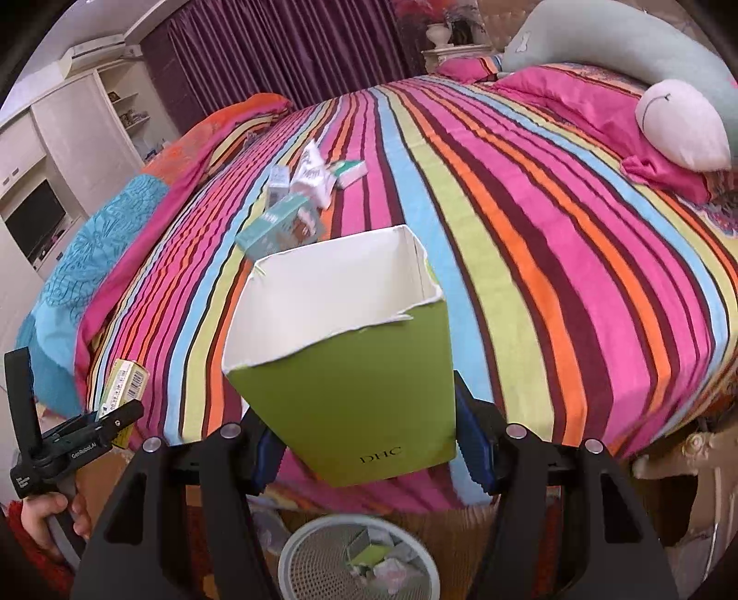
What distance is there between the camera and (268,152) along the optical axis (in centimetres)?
67.4

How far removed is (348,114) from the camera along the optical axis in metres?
0.727

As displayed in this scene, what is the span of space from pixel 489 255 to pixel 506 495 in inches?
7.46

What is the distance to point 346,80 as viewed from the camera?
2.012 metres

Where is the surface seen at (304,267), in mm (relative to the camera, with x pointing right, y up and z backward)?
(-25, 13, -97)

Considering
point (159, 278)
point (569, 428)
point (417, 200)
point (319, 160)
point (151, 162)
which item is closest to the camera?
point (569, 428)

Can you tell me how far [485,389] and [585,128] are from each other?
501 mm

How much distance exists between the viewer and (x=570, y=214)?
0.212m

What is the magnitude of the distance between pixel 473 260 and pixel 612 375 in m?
0.137

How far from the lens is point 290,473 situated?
179mm

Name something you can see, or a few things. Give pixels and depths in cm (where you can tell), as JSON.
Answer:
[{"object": "white mesh wastebasket", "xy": [295, 559]}, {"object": "open-topped lime-green cardboard carton", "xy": [351, 364], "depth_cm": 7.0}]

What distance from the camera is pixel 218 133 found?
28.63 inches

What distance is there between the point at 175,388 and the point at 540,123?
2.209 feet

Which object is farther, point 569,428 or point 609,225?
point 609,225

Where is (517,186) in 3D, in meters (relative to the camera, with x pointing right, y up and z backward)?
(0.154, 0.127, -0.259)

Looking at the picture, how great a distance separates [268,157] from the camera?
2.052ft

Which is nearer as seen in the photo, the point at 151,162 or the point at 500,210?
the point at 500,210

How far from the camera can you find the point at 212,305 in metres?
0.282
